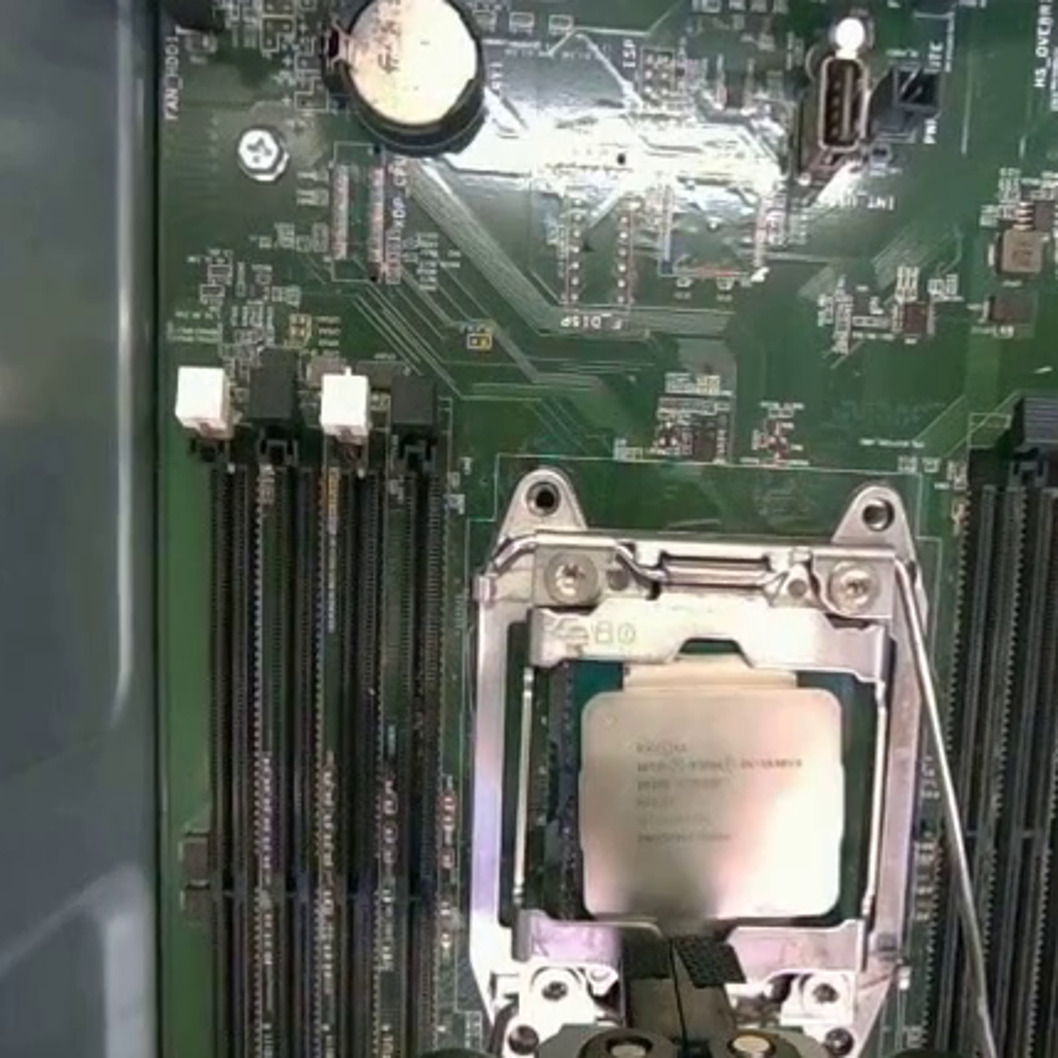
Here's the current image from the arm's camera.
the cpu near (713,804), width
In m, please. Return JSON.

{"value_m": 0.044}

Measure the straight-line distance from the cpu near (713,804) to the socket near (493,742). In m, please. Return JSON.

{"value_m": 0.038}

